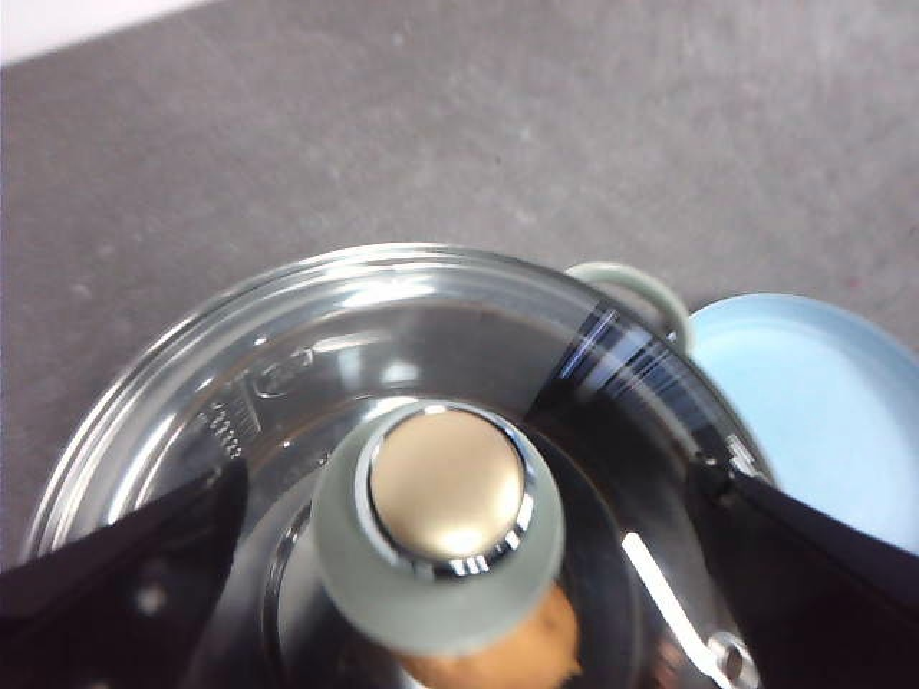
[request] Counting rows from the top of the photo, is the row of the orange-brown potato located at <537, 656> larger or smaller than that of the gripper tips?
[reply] Larger
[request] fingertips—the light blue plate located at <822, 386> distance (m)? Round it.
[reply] Approx. 0.36 m
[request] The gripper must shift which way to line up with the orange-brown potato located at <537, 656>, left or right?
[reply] Right
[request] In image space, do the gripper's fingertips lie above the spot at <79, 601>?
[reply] Yes
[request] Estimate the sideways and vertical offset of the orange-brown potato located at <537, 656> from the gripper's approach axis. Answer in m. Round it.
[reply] Right 0.02 m, down 0.12 m
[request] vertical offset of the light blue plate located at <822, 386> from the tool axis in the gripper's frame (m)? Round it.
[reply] Down 0.10 m
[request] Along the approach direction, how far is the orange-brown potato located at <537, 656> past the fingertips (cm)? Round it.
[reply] Approx. 7 cm
